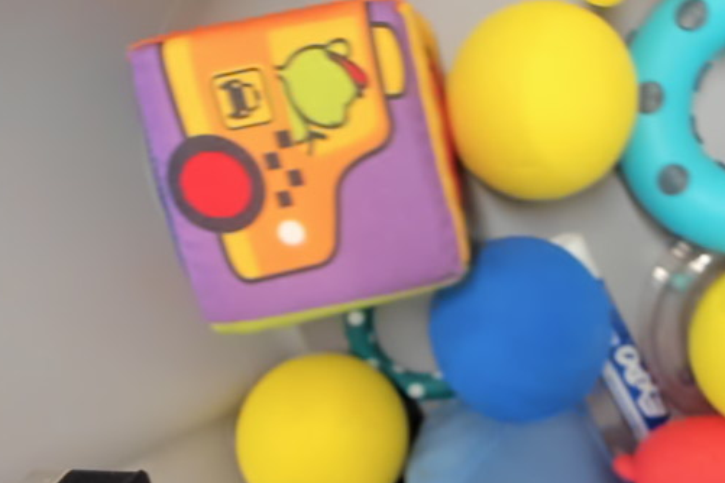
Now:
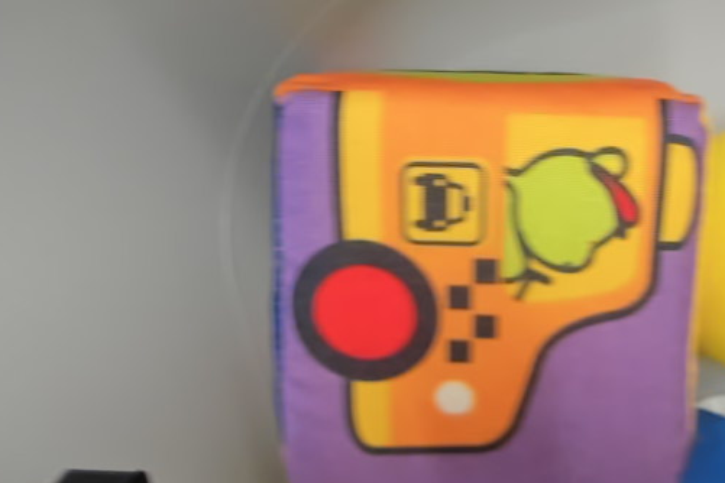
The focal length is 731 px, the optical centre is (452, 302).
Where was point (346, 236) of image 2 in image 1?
[189, 134]
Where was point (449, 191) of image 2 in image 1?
[244, 89]
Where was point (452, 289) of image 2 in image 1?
[266, 156]
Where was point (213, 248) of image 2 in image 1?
[144, 188]
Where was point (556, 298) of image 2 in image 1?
[334, 148]
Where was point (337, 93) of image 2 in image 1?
[159, 43]
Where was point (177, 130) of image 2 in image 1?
[96, 108]
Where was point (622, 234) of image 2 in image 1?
[361, 95]
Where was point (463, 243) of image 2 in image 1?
[263, 123]
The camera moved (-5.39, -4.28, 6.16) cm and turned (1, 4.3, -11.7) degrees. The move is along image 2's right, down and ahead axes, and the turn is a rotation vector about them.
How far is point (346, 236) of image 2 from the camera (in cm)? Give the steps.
Match in image 1: (189, 134)
Lens distortion: small
Without the rotation = (189, 134) rotated by (-1, -4.3, 11.7) degrees = (167, 86)
Disparity in x = 167 - 346 = -179 px
Pixels from centre = 167 - 452 = -285 px
Depth = (focal length * move right - pixels from centre * move ahead) / disparity = (731 * (-5.39) - (-285) * 6.16) / (-179) = (-3940.09 - (-1755.6)) / (-179) = -2184.49 / (-179) = 12.2 cm
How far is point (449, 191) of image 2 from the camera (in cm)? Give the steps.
Match in image 1: (244, 89)
Lens distortion: small
Without the rotation = (244, 89) rotated by (-1, -4.3, 11.7) degrees = (233, 54)
Disparity in x = 233 - 449 = -216 px
Pixels from centre = 233 - 452 = -219 px
Depth = (focal length * move right - pixels from centre * move ahead) / disparity = (731 * (-5.39) - (-219) * 6.16) / (-216) = (-3940.09 - (-1349.04)) / (-216) = -2591.05 / (-216) = 12.0 cm
